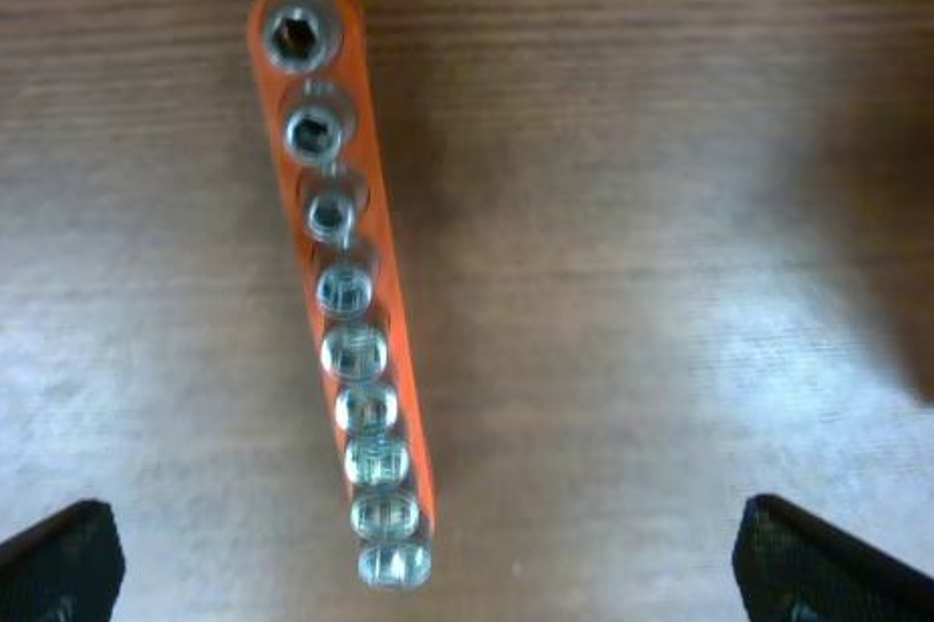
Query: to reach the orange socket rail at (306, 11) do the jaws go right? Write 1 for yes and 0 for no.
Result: 0
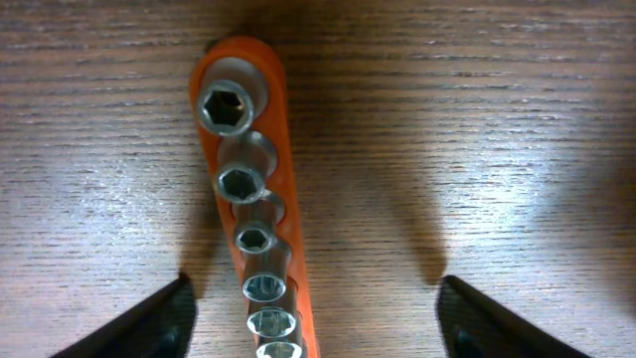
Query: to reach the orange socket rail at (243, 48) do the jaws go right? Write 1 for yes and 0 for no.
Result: 0
